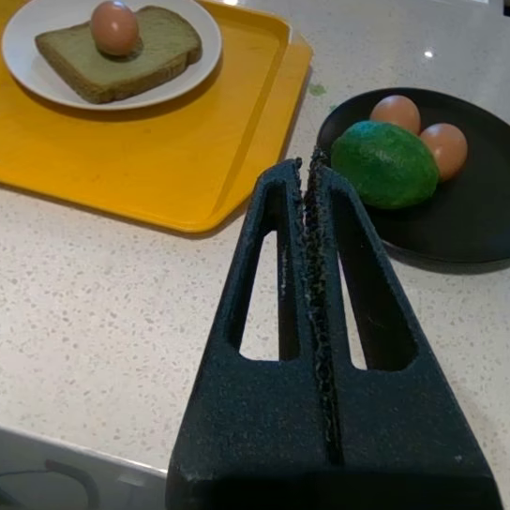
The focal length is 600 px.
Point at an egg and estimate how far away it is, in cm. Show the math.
Pixel: (113, 21)
Edges: (114, 1), (114, 55)
Apparent size = 55 - 1 = 54 px
True size ≈ 4.9 cm
Depth = focal length * true size / apparent size = 600 * 4.9 / 54 = 54.4 cm
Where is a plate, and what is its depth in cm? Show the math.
Pixel: (59, 8)
Edges: (2, 45), (221, 45)
Apparent size = 221 - 2 = 219 px
True size ≈ 20.3 cm
Depth = focal length * true size / apparent size = 600 * 20.3 / 219 = 55.6 cm
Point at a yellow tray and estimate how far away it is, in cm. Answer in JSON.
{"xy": [163, 163], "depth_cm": 50.1}
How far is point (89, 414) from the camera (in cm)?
36.7
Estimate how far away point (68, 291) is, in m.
0.42
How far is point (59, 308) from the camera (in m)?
0.41
